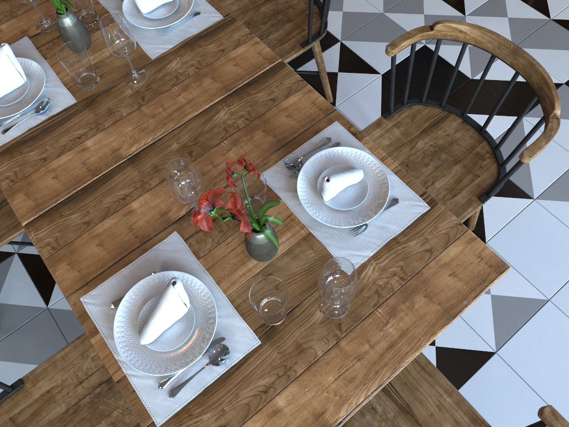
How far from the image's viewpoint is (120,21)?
133cm

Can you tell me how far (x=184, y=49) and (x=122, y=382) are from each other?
0.97 metres

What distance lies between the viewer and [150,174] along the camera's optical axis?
1307 millimetres

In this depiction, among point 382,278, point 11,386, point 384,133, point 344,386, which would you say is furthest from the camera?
point 384,133

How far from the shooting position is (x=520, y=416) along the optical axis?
1.67 m

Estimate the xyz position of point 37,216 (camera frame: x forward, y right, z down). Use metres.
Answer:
(1.27, -0.64, 0.06)

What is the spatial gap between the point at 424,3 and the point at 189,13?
1.55m

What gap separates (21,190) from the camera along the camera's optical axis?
1.30 meters

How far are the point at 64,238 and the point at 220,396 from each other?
554 millimetres

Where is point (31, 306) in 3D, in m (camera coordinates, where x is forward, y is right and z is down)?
(1.94, -1.00, 0.45)

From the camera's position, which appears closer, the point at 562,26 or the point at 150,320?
the point at 150,320

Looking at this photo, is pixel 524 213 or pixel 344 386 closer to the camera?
pixel 344 386

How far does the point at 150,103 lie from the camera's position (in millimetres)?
1423

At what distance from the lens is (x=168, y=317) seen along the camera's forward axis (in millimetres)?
1068

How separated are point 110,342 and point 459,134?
4.08ft

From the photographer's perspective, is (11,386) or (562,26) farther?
(562,26)

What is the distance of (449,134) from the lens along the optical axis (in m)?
1.66

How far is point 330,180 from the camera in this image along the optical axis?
1118 millimetres

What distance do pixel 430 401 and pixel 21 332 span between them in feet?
5.01

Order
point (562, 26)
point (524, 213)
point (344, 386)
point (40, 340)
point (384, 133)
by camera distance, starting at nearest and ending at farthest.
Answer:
point (344, 386) → point (384, 133) → point (40, 340) → point (524, 213) → point (562, 26)

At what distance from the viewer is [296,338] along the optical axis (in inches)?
42.7

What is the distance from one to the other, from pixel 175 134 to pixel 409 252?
2.29ft

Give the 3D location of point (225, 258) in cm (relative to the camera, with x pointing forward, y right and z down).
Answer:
(118, -14, 16)
